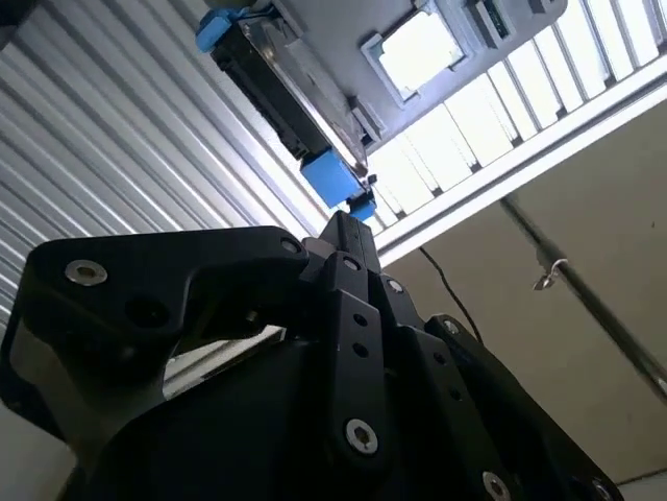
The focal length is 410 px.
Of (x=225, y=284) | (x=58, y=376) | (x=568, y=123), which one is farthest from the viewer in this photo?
(x=568, y=123)

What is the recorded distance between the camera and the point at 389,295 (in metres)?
0.117

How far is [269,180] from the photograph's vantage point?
377mm

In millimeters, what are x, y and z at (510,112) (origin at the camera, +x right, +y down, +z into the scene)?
(148, -114, 341)

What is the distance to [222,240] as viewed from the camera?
0.098 metres

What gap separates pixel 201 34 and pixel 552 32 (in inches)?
10.76

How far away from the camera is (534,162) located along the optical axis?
1.180 feet

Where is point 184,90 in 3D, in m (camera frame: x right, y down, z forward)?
(-0.121, -0.131, 0.336)

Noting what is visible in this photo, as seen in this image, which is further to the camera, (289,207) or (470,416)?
(289,207)

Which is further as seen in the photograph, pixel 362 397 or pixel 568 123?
pixel 568 123

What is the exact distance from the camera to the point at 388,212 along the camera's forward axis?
39.1 cm

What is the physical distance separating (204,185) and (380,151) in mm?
163

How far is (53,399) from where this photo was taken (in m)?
0.068

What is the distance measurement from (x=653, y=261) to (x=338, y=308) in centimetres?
141.7

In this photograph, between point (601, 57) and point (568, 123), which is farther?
point (568, 123)

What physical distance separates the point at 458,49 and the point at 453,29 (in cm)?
1.4

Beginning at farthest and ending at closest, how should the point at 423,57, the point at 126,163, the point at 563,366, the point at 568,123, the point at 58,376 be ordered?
the point at 563,366 → the point at 126,163 → the point at 568,123 → the point at 423,57 → the point at 58,376

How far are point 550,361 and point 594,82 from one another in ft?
3.355

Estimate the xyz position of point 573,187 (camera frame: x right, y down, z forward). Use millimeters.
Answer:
(612, -159, 1039)

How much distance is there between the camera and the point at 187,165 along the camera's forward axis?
37.0 cm

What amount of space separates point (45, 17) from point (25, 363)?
348 mm

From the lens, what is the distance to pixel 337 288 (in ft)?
0.338

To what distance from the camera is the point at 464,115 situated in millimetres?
343
